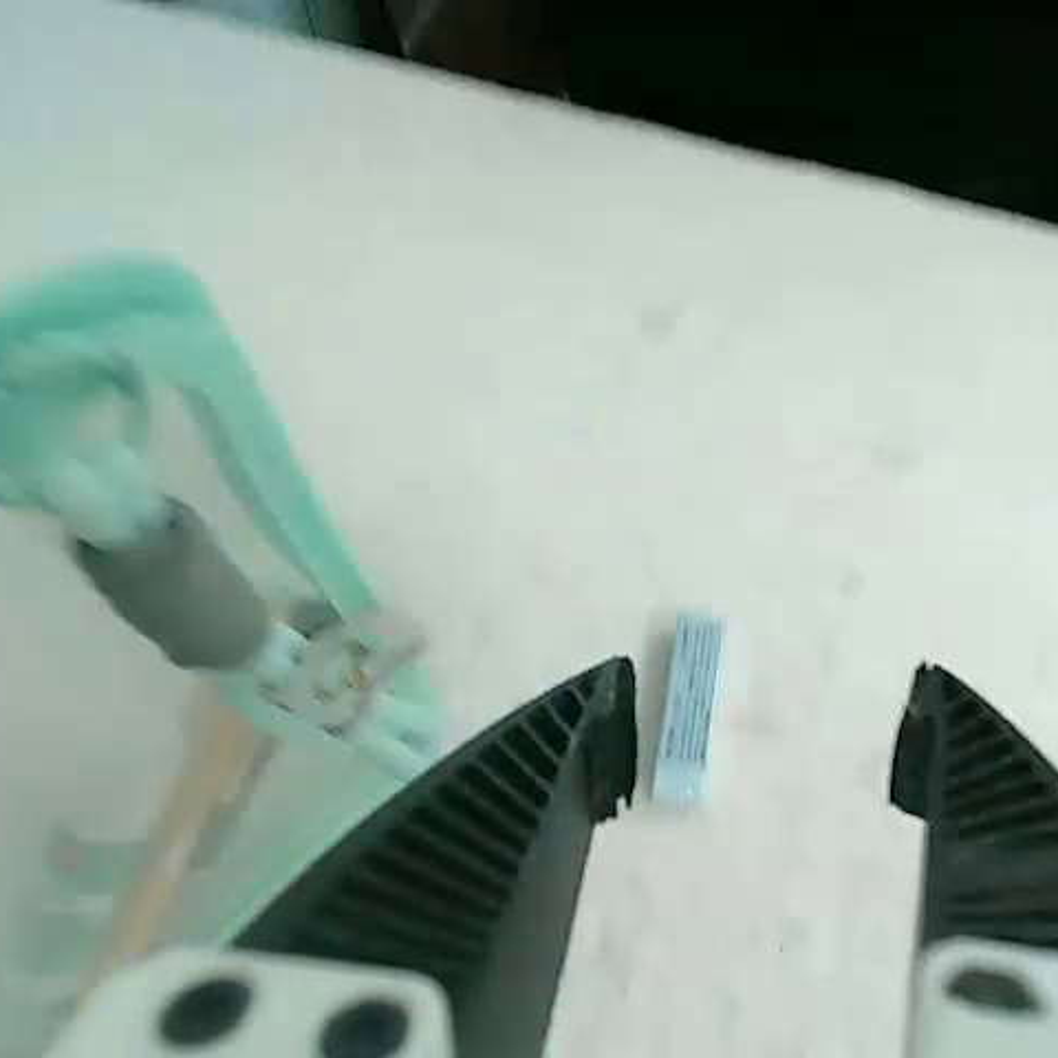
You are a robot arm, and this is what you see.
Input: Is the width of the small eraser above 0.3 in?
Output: Yes
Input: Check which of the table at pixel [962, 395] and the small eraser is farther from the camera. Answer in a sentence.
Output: The table is more distant.
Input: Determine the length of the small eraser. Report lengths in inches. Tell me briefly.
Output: Probably 2.6 in.
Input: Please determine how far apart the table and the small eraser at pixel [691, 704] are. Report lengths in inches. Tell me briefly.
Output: Approximately 6.9 in.
